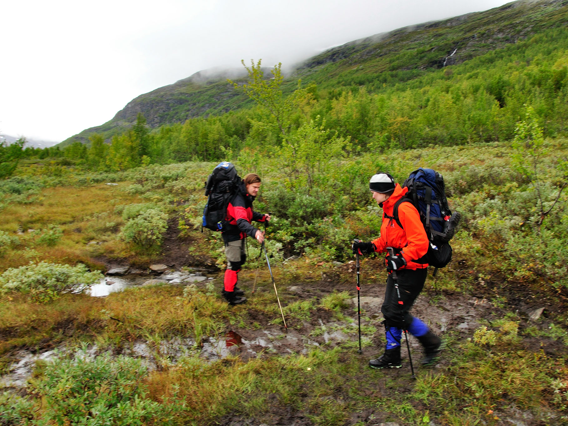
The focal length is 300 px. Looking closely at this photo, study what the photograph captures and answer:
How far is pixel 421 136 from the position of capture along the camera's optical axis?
37206 mm

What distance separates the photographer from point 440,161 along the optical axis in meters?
19.6

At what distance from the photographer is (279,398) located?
3.82 meters

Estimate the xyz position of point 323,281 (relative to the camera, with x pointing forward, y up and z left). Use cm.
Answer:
(766, -178, -103)

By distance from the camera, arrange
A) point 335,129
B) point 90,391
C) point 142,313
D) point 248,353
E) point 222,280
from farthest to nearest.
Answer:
point 335,129 > point 222,280 > point 142,313 > point 248,353 > point 90,391

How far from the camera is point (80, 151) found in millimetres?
71286

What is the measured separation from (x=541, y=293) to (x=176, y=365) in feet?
22.2

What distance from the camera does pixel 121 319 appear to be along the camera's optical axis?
5675 mm

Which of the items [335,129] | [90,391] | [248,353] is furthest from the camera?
[335,129]

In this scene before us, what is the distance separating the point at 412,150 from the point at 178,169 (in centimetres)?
2444

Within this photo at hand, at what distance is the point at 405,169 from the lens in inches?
445

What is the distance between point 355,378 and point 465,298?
342 centimetres

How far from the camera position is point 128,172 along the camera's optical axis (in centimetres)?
3900

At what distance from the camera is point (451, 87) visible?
195 feet

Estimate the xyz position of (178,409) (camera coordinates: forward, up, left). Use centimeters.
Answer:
(344, -225, 120)

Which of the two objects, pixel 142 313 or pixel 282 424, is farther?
pixel 142 313

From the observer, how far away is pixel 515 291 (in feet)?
19.3

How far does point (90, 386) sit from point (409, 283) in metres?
4.03

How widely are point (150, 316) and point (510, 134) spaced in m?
41.7

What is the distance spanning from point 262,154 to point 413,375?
11.8 metres

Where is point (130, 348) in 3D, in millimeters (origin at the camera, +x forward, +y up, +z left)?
(5047, -2268, 2560)

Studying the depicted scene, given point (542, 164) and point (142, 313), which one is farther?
point (542, 164)

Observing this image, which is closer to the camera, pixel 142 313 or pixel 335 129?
pixel 142 313
